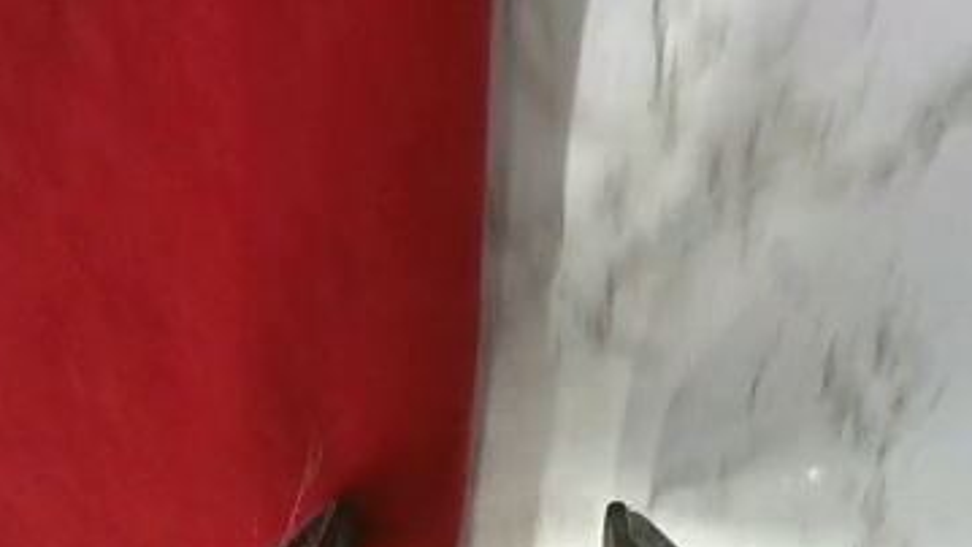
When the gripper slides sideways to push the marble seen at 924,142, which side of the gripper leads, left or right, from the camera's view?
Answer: right
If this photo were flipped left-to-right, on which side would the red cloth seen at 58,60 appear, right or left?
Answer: right
